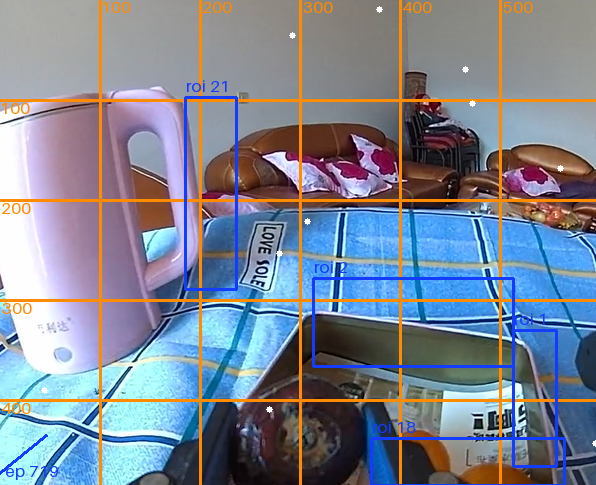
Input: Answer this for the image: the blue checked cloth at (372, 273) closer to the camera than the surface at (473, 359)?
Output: nope
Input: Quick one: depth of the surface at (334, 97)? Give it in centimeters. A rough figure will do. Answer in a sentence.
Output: It's 334 centimeters away.
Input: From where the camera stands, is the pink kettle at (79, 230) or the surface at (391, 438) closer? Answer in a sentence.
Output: The surface at (391, 438) is closer.
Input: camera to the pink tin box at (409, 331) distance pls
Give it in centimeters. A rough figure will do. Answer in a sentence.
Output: The camera is 23 centimeters from the pink tin box at (409, 331).
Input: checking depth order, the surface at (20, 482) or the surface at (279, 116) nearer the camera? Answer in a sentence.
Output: The nearer one is the surface at (20, 482).
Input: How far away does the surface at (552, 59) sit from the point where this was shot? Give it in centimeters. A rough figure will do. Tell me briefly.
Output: Approximately 307 centimeters.
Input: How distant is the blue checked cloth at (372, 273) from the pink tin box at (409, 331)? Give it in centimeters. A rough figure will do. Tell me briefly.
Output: roughly 14 centimeters
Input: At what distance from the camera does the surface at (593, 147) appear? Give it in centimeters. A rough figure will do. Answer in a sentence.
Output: I'd estimate 302 centimeters.
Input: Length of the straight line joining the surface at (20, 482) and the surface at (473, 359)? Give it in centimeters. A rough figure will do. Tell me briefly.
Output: approx 29 centimeters
